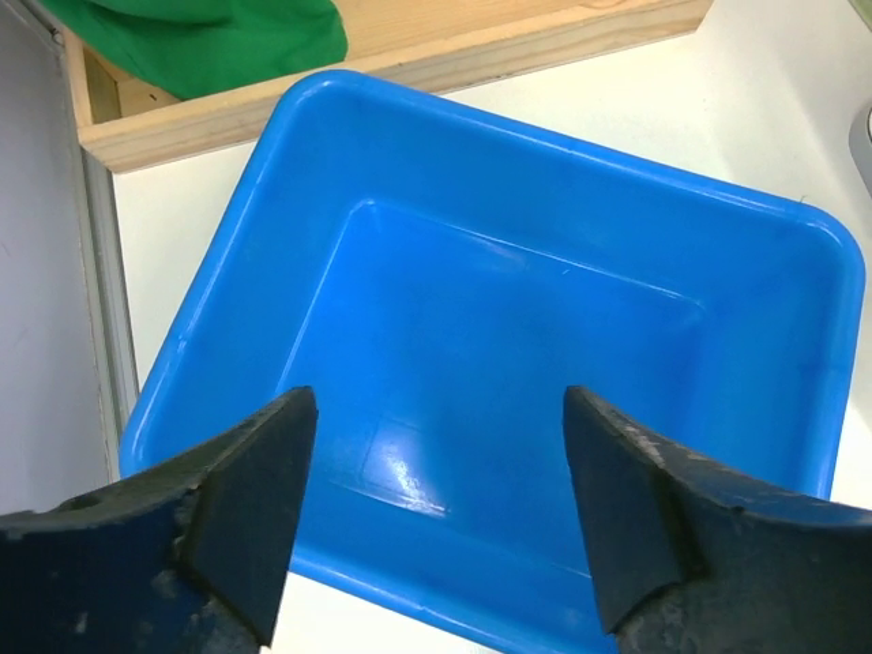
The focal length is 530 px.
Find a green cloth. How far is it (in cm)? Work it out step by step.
Position in the image: (195, 48)
Edge pixels: (94, 49), (346, 49)
Size in the image = 346 - 94 = 252 px
Physical size ≈ 20.7 cm
Distance = focal length * physical size / size in the image = 530 * 20.7 / 252 = 43.5 cm
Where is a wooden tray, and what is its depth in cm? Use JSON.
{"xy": [438, 47], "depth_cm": 45.1}
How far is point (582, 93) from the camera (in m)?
0.495
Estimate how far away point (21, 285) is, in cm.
41.4
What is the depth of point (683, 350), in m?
0.436
